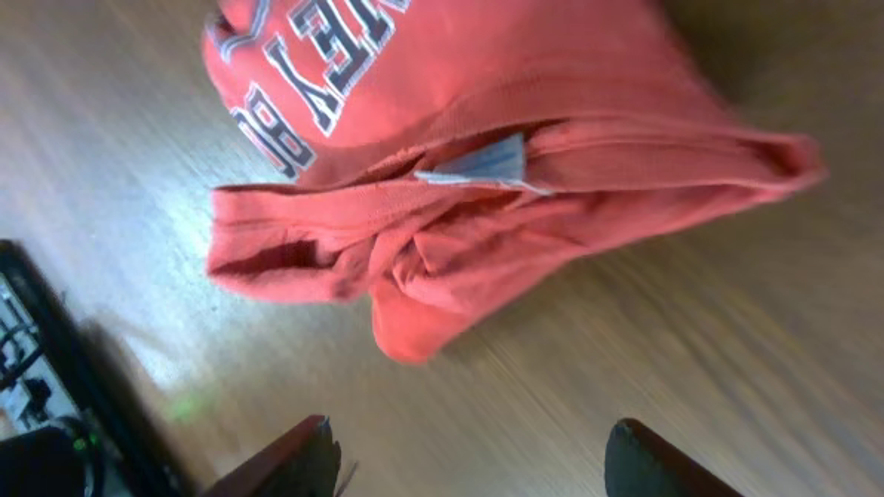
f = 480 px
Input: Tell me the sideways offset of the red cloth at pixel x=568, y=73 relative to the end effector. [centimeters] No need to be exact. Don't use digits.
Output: Right by three centimetres
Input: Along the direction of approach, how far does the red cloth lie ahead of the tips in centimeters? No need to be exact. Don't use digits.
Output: Nine centimetres
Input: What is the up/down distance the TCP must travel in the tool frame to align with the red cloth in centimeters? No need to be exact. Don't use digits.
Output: Up by six centimetres
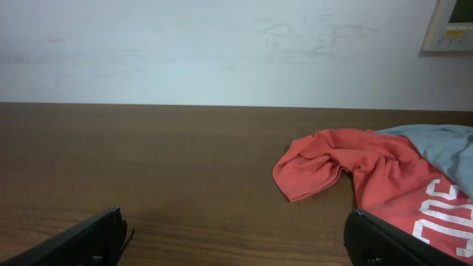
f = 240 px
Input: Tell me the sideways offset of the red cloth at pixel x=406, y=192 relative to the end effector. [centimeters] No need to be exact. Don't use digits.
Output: Right by twenty-two centimetres
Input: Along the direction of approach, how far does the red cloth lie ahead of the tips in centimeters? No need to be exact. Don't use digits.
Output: Eighteen centimetres
